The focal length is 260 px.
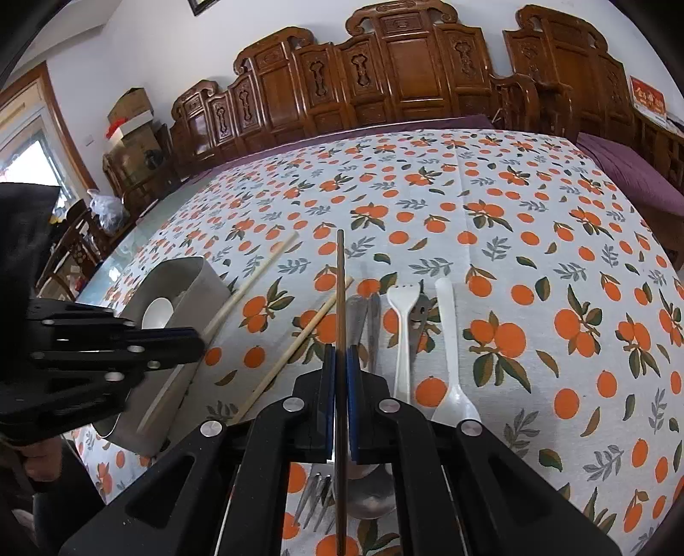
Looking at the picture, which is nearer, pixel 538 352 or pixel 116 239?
pixel 538 352

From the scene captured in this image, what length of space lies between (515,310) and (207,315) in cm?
26.9

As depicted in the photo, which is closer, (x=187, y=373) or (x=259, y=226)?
(x=187, y=373)

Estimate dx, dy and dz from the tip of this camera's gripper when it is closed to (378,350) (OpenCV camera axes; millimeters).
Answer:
(26, 7, 53)

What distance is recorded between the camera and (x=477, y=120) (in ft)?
2.609

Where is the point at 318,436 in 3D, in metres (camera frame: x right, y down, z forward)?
(-0.007, 0.044, 0.069)

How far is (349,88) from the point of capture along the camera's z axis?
98.5cm

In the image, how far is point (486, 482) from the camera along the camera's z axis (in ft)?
0.144

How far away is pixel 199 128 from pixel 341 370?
1967mm

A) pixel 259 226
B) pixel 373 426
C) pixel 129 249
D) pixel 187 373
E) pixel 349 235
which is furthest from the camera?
pixel 129 249

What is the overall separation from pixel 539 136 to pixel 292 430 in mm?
668

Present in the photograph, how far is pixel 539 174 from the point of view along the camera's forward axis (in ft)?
0.921

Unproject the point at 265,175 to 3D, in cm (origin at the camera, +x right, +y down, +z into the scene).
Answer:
(-17.1, -25.6, 54.3)

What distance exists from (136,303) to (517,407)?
384mm

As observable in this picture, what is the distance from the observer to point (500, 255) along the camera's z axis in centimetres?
20.7

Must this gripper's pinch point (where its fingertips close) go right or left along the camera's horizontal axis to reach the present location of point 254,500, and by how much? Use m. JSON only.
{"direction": "left", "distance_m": 0.020}

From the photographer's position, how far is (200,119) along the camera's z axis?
1334 millimetres

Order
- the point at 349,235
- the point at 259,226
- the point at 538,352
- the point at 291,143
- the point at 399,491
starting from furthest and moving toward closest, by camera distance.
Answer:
the point at 291,143
the point at 259,226
the point at 349,235
the point at 538,352
the point at 399,491

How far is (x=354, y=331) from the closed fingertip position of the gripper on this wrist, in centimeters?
7.1

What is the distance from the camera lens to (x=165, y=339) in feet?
0.417

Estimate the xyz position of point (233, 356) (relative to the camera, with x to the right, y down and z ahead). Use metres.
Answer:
(-0.095, 0.060, 0.215)

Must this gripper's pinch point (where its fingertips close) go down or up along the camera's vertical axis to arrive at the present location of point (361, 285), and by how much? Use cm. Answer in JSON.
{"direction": "up", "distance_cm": 4.0}

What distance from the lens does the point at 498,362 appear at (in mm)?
148

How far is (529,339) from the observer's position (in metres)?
0.149

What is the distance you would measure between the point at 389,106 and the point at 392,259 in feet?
3.606

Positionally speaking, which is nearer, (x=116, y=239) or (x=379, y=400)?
(x=379, y=400)

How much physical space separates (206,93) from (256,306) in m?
1.779
